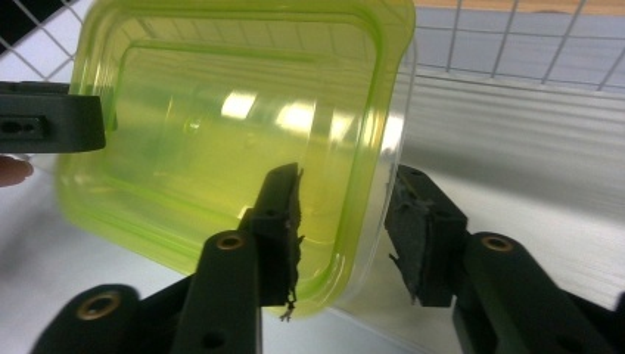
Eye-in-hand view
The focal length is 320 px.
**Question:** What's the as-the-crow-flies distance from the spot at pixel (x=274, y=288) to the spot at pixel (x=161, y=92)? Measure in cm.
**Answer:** I'd say 14.6 centimeters.

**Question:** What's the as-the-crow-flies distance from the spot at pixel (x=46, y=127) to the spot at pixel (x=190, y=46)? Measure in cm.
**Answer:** I'd say 9.1 centimeters.

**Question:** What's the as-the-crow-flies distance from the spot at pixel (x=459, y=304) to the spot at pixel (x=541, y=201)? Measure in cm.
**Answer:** I'd say 10.2 centimeters.

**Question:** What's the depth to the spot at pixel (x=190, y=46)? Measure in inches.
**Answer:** About 6.9 inches from the camera.

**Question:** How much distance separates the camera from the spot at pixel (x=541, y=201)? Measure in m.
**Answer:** That's 0.141 meters.

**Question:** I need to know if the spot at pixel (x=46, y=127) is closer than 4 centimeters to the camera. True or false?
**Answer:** false

